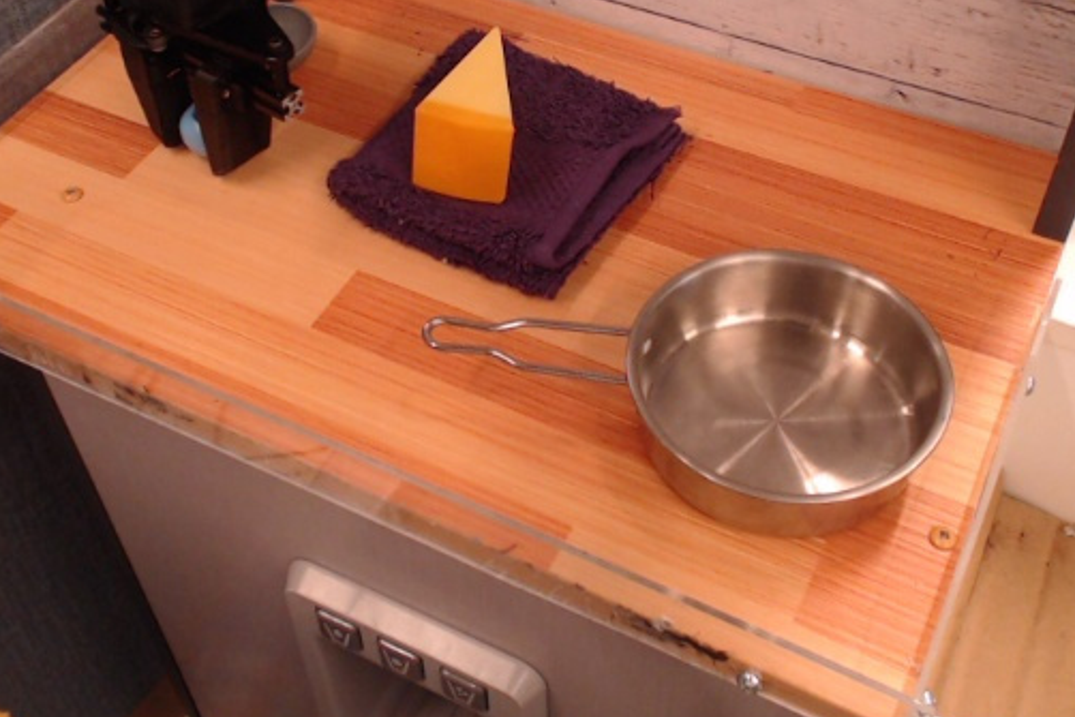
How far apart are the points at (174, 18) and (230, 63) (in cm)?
2.5
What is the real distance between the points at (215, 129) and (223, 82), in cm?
2.3
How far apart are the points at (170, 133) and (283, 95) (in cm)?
7.8
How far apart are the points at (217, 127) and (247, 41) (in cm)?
4.0
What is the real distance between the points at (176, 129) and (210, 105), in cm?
5.2
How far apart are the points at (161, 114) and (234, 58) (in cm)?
5.8
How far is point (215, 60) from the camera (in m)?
0.473
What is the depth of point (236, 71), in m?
0.470
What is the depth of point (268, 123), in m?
0.503
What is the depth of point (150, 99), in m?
0.502
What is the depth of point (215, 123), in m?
0.480
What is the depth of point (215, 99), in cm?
47.1
